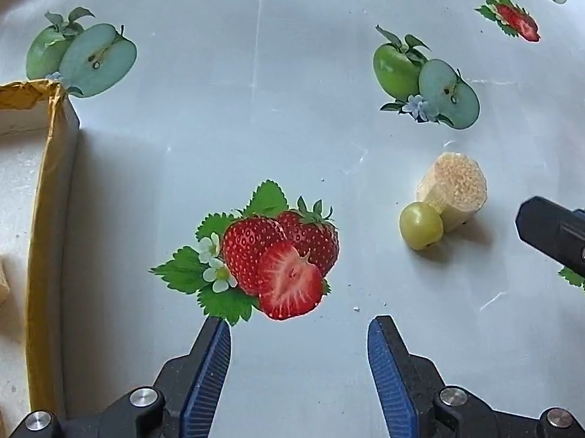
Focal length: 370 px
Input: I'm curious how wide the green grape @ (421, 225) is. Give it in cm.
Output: 2.4
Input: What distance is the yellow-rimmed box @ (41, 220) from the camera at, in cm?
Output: 13.7
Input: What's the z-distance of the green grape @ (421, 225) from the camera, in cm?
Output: 19.2
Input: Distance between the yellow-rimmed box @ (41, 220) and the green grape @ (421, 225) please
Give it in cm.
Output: 18.7
